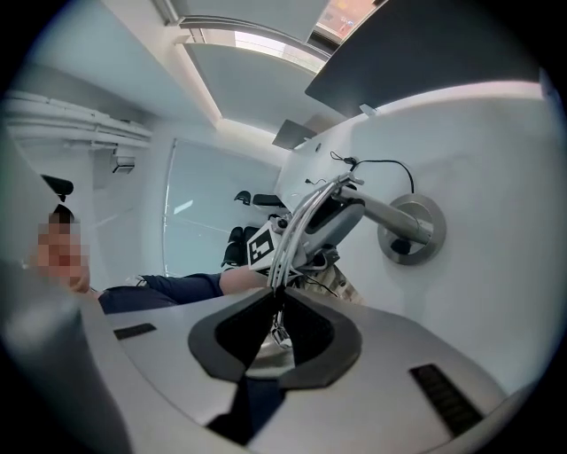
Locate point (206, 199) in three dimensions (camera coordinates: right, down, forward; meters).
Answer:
(-1.248, -0.417, 1.999)

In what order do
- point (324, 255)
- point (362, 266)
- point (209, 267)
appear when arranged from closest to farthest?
point (324, 255) < point (362, 266) < point (209, 267)

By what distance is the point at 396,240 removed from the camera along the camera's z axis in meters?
0.253

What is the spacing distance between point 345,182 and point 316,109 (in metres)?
1.061

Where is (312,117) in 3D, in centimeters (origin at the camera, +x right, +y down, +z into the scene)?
(24.7, -90.2, 93.6)

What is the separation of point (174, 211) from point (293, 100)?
2396 millimetres

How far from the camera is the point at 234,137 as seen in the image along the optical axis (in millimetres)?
1709

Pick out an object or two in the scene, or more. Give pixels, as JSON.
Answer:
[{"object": "arm rods", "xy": [292, 233]}]

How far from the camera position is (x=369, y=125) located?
40.0 centimetres

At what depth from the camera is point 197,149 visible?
5.483ft

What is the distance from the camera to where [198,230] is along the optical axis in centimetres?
217.2

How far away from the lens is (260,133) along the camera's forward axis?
5.703ft

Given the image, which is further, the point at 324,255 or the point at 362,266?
the point at 362,266

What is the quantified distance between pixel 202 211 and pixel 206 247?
0.729m

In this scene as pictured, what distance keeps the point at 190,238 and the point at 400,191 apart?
111.19 inches

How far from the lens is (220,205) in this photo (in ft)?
6.816

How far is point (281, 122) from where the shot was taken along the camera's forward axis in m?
1.254
